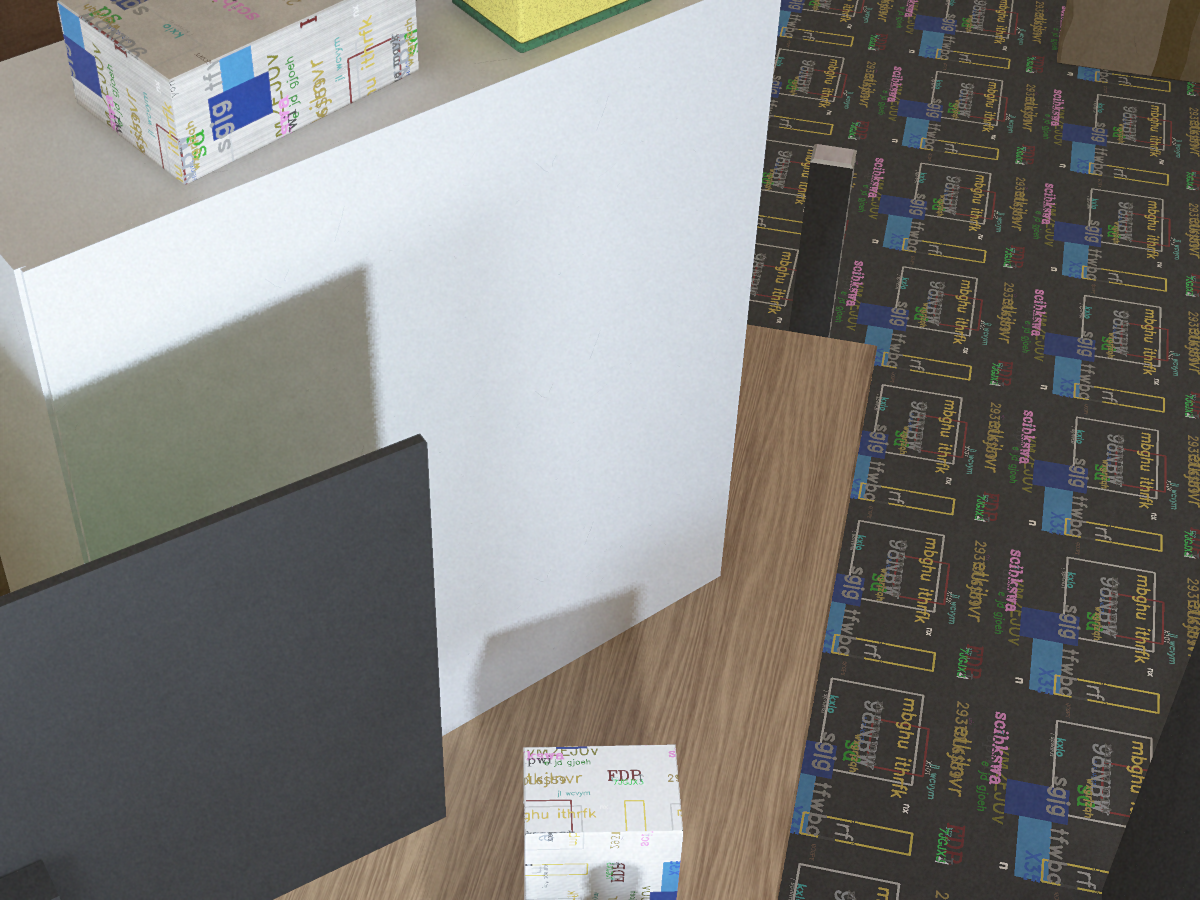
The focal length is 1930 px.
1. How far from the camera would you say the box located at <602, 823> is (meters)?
Looks like 1.17 meters.
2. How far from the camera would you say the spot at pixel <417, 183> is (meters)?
Looks like 1.07 meters.
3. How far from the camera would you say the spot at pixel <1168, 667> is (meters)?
Looks like 2.48 meters.
